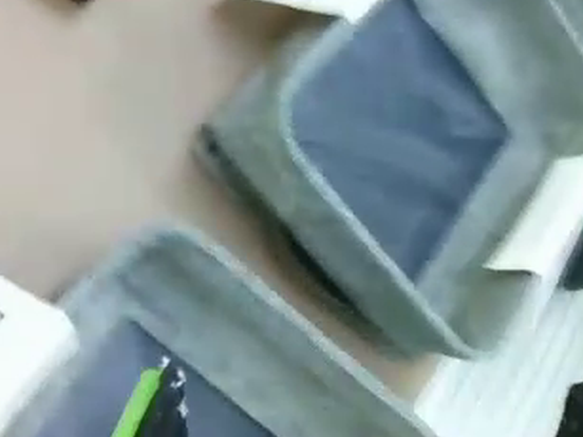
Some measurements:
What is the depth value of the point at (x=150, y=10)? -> 46 centimeters
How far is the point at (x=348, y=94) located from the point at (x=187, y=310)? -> 21 centimeters
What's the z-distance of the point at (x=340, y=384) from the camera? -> 35 centimeters
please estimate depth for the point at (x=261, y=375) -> 40 centimeters
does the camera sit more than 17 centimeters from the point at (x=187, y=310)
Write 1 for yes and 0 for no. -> 1
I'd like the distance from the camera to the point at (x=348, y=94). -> 51 centimeters
